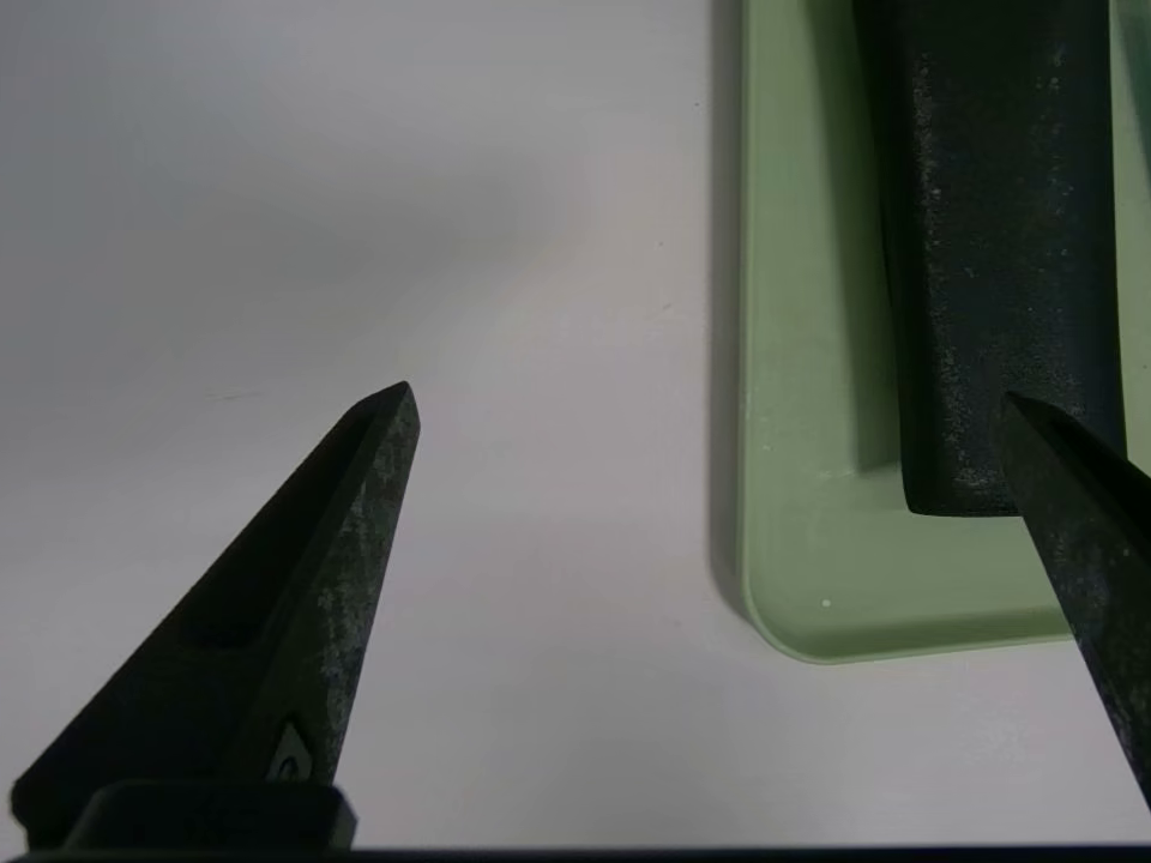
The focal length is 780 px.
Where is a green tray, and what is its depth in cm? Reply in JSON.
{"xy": [875, 579], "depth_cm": 27.0}
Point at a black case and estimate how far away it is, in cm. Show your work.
Pixel: (982, 67)
Opposite edges: (887, 259), (1114, 250)
Span in the image = sqrt((1114 - 887)^2 + (259 - 250)^2) = 227 px
Physical span: about 6.8 cm
Distance from the camera = focal length * physical span / span in the image = 780 * 6.8 / 227 = 23.4 cm
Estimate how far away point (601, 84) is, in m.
0.230
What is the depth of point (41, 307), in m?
0.211
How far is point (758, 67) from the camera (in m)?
0.235
